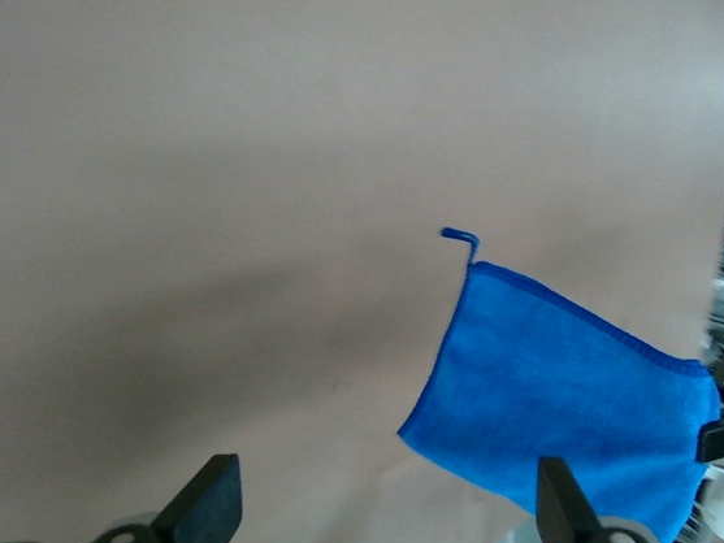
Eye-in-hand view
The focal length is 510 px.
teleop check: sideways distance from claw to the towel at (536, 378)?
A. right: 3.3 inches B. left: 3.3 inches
A

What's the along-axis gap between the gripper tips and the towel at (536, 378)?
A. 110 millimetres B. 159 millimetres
B

